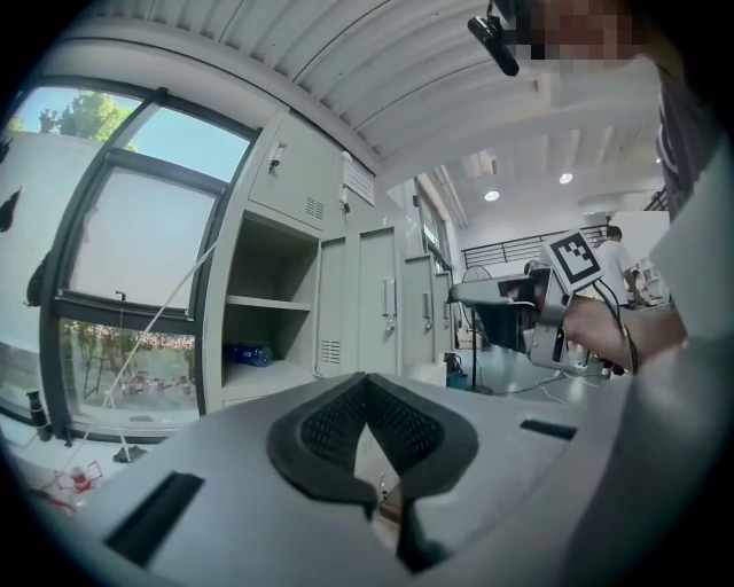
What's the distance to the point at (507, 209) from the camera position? Approximately 497.5 centimeters
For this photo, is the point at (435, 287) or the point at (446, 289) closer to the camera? The point at (435, 287)
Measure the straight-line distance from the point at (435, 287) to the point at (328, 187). Approximately 56.2 centimeters
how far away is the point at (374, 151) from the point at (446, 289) Approximately 177.2 centimeters
